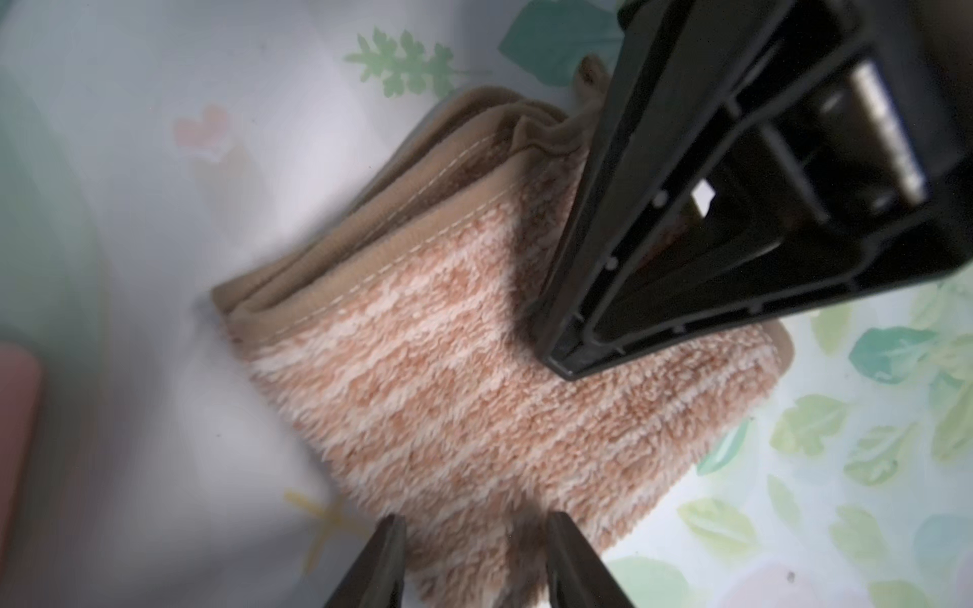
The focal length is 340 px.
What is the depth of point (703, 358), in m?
0.114
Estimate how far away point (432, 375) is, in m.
0.102
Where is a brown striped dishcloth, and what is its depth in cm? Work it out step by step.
Pixel: (383, 349)
Edge pixels: (385, 169), (650, 509)
Apparent size = sqrt((650 - 385)^2 + (509 - 169)^2) = 431 px
Actual size ≈ 13.0 cm
Depth = focal length * actual size / apparent size = 340 * 13.0 / 431 = 10.3 cm
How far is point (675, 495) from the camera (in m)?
0.121
